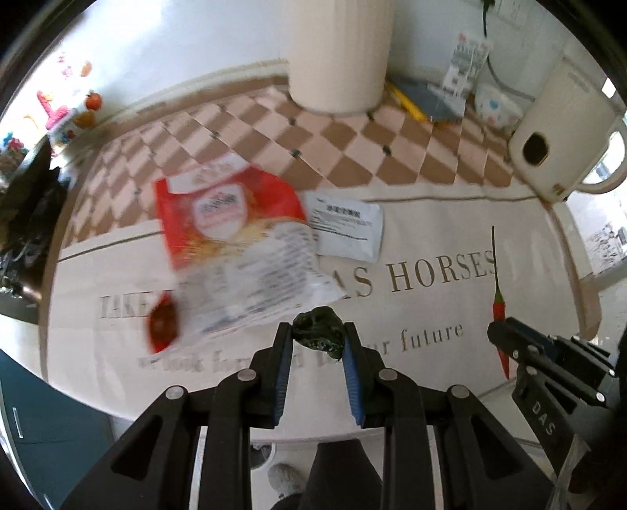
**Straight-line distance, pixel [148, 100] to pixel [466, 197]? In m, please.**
The straight-line distance between pixel [148, 100] and pixel [466, 197] is 0.630 metres.

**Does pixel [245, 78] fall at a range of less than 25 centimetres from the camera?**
No

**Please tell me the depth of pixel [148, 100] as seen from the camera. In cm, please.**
The depth of pixel [148, 100] is 33.8 centimetres.

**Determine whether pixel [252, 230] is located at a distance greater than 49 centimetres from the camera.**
No

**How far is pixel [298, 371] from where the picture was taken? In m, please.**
The distance between the lens and pixel [298, 371] is 0.199 metres.

